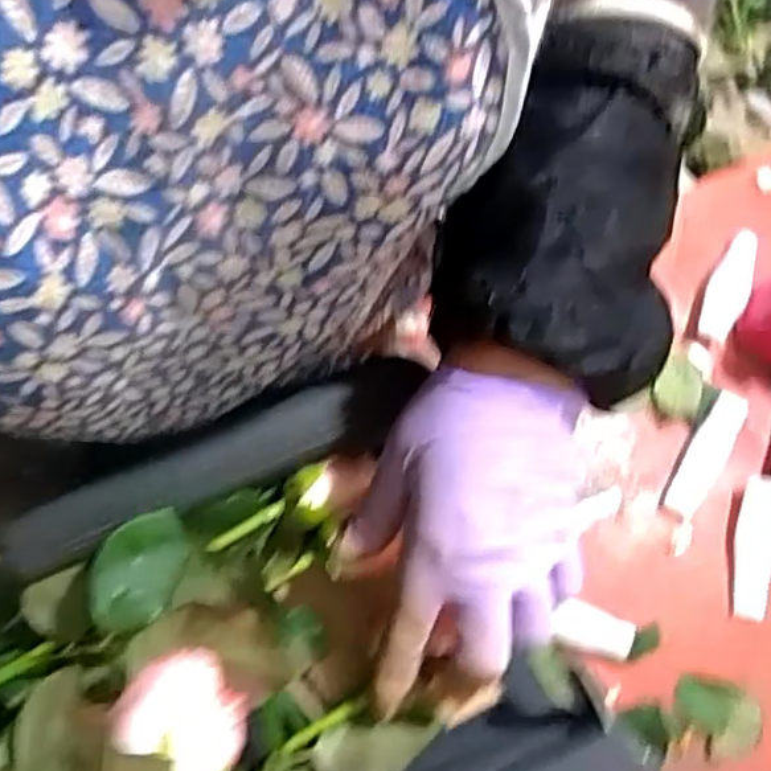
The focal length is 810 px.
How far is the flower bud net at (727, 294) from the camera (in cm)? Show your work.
Edges: (755, 234), (703, 339)
Real size ≈ 8.5 cm
Size in the image = √((755 − 703)² + (339 − 234)²) = 117 px
Depth = focal length × real size / size in the image = 810 × 8.5 / 117 = 58.8 cm
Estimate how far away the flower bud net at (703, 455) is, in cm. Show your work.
Edges: (734, 393), (676, 519)
Real size ≈ 9.7 cm
Size in the image = √((734 − 676)² + (519 − 393)²) = 139 px
Depth = focal length × real size / size in the image = 810 × 9.7 / 139 = 56.5 cm
